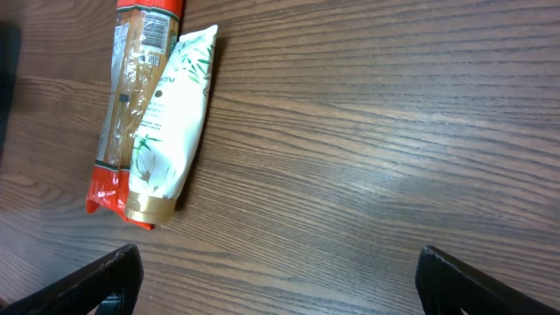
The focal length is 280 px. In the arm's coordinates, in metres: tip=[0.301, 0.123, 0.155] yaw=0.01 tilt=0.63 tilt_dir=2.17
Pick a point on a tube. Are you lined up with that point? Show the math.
Tube: pixel (170, 129)
Spot straight below the gripper: (348, 210)
Gap right in the image: about -0.173 m
Gap up in the image: about 0.077 m
Image right, in the arm's axes = (cos(yaw), sin(yaw)) = (cos(0.01), sin(0.01)) = (1.000, 0.010)
Image up, in the arm's axes = (-sin(yaw), cos(yaw)) = (-0.010, 1.000)
Move = gap right * image right + gap up * image up = -0.173 * (1.000, 0.010) + 0.077 * (-0.010, 1.000) = (-0.174, 0.075) m
Target = tip + move = (0.301, 0.123) + (-0.174, 0.075) = (0.127, 0.198) m
Length of the move = sqrt((-0.174)^2 + 0.075^2) = 0.189 m
Lined up (within 0.02 m)? 0.189 >= 0.02, so no
